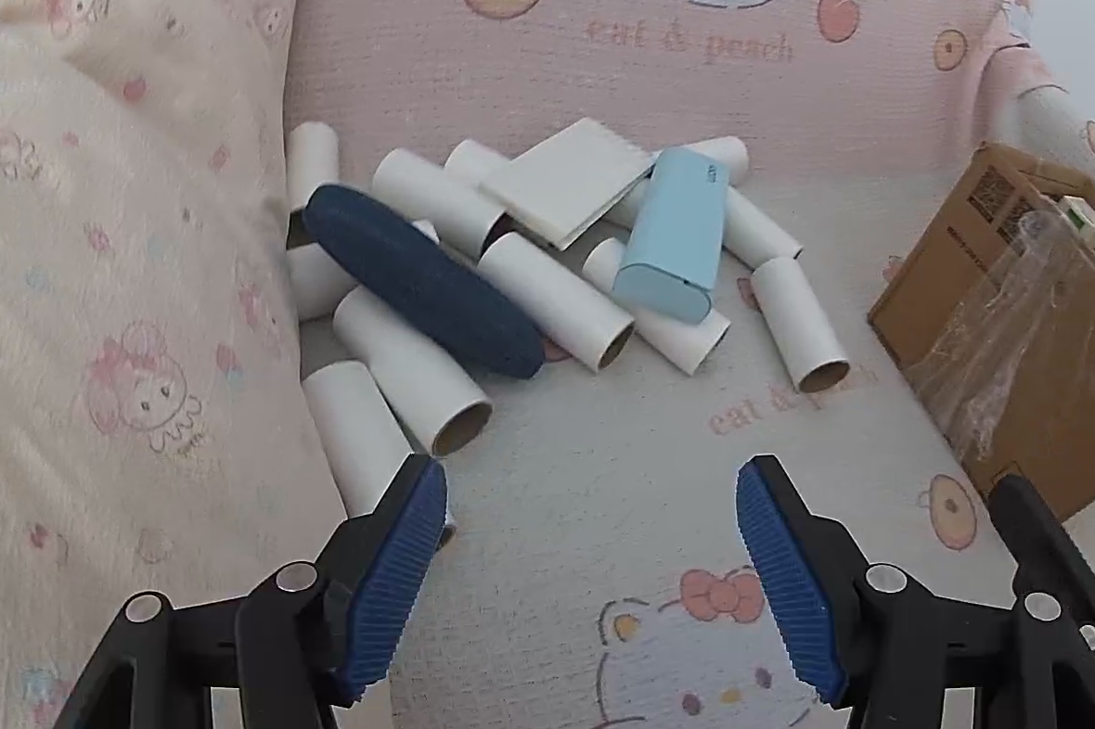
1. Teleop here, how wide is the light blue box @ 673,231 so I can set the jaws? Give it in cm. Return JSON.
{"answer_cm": 5.9}
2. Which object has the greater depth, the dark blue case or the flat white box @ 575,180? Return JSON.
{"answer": "flat white box"}
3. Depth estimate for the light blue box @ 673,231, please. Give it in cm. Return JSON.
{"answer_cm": 36.3}
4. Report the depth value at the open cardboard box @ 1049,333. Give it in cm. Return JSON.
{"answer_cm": 29.6}
